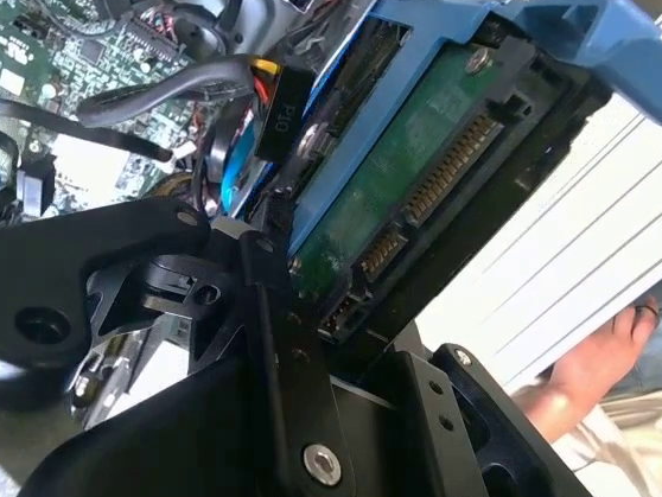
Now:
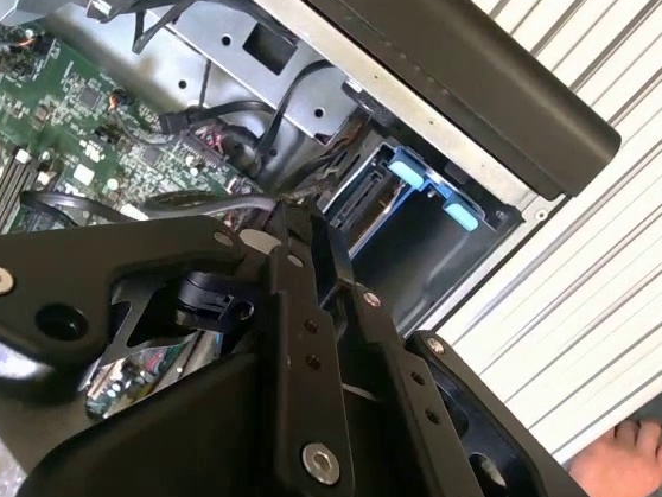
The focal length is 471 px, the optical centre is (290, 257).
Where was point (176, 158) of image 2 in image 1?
[121, 52]
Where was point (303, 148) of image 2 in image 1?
[273, 30]
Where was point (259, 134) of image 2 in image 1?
[218, 12]
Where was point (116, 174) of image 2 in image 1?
[52, 79]
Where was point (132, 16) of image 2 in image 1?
out of view
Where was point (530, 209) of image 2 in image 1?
hidden
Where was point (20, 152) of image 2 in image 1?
out of view
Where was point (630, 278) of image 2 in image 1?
[642, 160]
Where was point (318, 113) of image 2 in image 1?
out of view
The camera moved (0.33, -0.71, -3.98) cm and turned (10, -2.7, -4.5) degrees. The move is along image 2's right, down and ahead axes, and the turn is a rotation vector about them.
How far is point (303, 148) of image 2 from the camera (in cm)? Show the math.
Same point in image 1: (273, 30)
Lens distortion: small
Without the rotation = (273, 30) rotated by (-10, 2.7, 4.5) degrees = (309, 124)
Parallax in y = 124 - 148 = -24 px
Pixels from centre = 124 - 257 = -133 px
Depth = (focal length · move down - pixels from centre · move ahead) / parallax = (471 · (-0.71) - (-133) · (-3.98)) / (-24) = (-334.41 - 529.34) / (-24) = -863.75 / (-24) = 36.0 cm
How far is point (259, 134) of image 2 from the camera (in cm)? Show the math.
Same point in image 1: (218, 12)
Lens distortion: small
Without the rotation = (218, 12) rotated by (-10, 2.7, 4.5) degrees = (260, 106)
Parallax in y = 106 - 134 = -28 px
Pixels from centre = 106 - 257 = -151 px
Depth = (focal length · move down - pixels from centre · move ahead) / parallax = (471 · (-0.71) - (-151) · (-3.98)) / (-28) = (-334.41 - 600.98) / (-28) = -935.39 / (-28) = 33.4 cm
